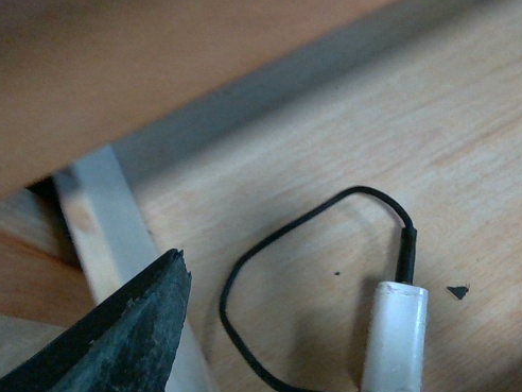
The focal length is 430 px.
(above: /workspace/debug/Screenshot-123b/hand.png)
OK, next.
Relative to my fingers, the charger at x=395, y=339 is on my right.
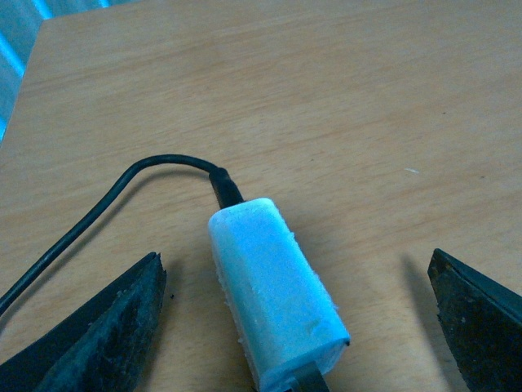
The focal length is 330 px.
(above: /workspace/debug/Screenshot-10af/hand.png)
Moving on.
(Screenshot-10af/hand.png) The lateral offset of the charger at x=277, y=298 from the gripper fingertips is 0.4 cm to the left.
